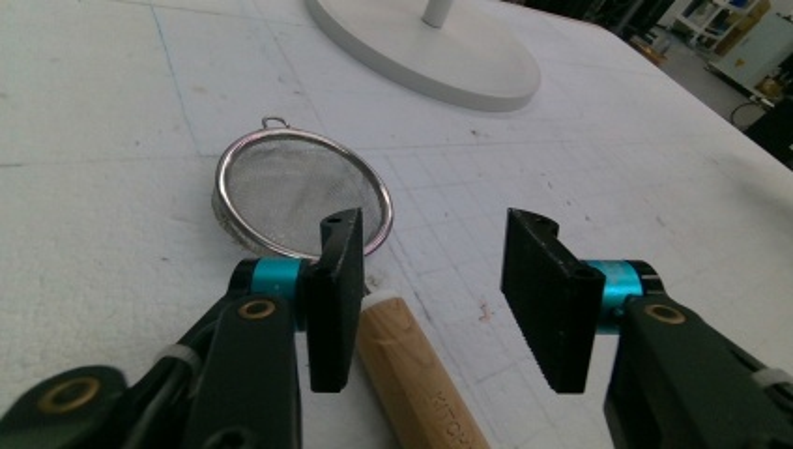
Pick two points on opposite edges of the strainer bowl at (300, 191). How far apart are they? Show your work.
True size: about 7.0 cm
Edge pixels: (217, 165), (388, 235)
Apparent size = sqrt((388 - 217)^2 + (235 - 165)^2) = 185 px
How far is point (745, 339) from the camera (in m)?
0.226
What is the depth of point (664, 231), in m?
0.274
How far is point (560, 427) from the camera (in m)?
0.145
